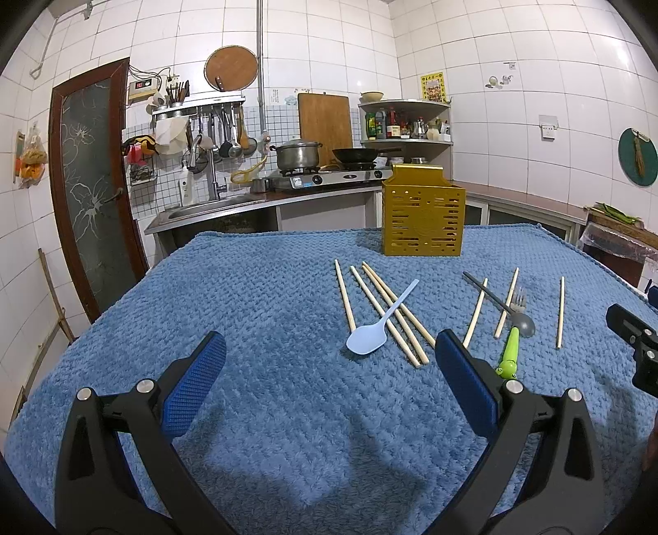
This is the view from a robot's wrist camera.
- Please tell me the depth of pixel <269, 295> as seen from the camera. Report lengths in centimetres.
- 34.0 cm
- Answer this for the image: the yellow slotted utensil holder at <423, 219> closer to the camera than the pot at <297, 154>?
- yep
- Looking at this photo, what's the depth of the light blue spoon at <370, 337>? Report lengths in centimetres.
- 24.1 cm
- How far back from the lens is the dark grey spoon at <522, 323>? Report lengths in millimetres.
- 220 mm
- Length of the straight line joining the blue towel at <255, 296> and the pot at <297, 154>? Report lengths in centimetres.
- 112.6 cm
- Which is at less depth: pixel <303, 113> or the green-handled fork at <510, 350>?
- the green-handled fork at <510, 350>
